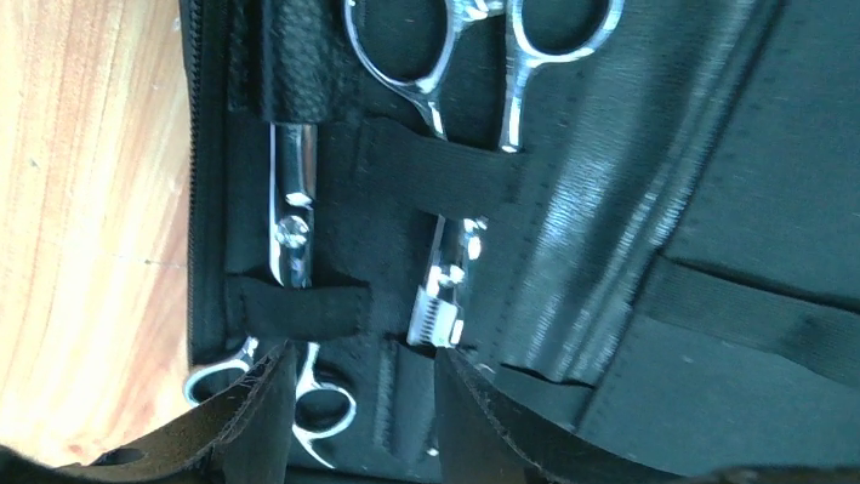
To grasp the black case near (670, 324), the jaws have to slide right.
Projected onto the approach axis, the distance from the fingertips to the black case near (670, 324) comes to 0.007 m.
